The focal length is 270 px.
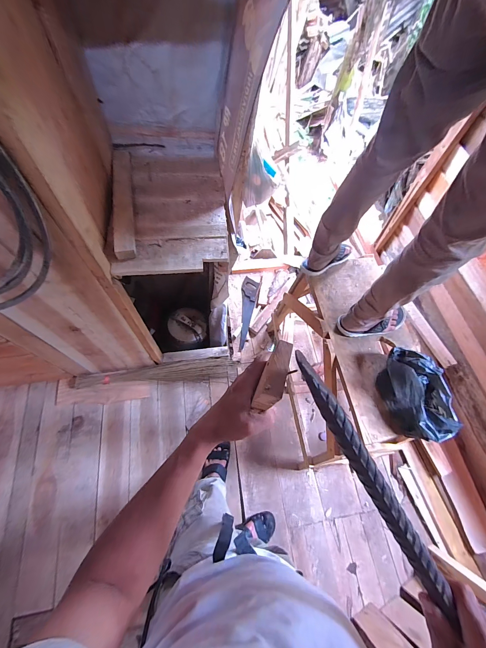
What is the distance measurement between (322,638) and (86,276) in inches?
31.95

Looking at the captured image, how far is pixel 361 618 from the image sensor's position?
1.024 metres

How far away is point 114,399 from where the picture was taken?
138.4 cm

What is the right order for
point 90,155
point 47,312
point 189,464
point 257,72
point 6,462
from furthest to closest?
point 6,462 > point 47,312 > point 90,155 > point 257,72 > point 189,464

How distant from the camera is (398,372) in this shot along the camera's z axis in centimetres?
77.4

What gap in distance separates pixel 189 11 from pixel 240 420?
1.022 meters

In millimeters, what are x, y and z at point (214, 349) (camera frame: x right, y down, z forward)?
(-160, 140, 1489)

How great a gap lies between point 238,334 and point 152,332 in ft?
1.822

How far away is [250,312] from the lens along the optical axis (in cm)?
161.8

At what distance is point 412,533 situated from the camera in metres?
0.263

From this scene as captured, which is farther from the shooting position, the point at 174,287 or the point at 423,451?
the point at 174,287

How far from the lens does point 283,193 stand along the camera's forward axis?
2602mm

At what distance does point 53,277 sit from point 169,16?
2.442ft

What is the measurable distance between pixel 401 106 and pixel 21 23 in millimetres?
708

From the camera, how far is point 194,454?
1.146ft

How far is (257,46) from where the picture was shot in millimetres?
627

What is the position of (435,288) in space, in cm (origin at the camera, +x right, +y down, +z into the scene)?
(102.8, -19.0, 142.6)

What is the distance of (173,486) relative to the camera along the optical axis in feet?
1.105

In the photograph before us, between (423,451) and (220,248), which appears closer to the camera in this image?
(220,248)

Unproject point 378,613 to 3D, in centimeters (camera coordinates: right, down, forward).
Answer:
(51.9, 111.1, 102.6)

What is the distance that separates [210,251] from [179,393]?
85.2 cm

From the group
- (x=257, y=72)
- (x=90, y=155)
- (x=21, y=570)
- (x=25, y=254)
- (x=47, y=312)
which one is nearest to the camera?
(x=25, y=254)
